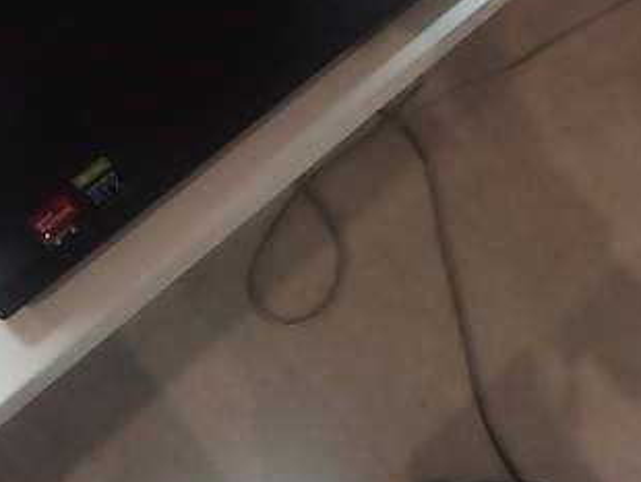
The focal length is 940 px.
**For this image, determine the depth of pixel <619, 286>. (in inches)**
48.6 inches

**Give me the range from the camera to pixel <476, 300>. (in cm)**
119.6 centimeters

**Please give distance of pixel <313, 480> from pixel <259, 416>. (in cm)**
9.3 centimeters

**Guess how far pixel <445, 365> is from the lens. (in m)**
1.160 meters

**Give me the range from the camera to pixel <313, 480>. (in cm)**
109.1 centimeters

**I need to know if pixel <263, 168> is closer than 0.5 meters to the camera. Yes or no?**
yes

